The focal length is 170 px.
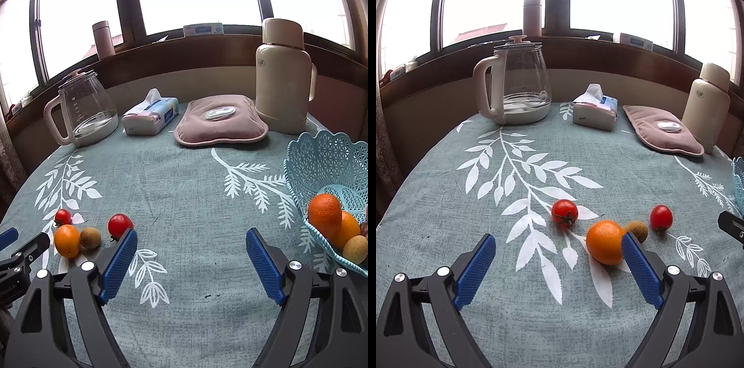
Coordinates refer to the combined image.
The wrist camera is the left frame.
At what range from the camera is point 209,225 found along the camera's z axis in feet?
0.582

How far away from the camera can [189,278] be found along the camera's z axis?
139 mm

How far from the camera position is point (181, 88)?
0.512 m

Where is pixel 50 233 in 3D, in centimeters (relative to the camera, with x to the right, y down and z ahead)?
(-20.4, 7.3, 19.9)

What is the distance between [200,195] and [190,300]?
0.122 metres

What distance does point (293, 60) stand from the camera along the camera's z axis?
8.17 inches

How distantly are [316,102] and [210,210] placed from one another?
25.84 inches

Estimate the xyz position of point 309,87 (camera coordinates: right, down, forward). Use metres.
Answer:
(0.250, -0.196, 0.242)

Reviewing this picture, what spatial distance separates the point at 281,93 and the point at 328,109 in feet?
1.568

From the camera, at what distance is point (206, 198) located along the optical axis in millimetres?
206

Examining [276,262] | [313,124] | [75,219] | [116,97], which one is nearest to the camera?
[276,262]

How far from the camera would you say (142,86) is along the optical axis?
1.683 feet

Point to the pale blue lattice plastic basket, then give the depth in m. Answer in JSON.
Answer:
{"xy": [333, 158], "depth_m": 0.183}

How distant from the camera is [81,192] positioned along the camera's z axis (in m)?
0.256

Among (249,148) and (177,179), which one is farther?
(249,148)

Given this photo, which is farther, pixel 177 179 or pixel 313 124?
pixel 313 124

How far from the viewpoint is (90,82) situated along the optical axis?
13.37 inches

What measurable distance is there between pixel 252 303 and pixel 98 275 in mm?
120
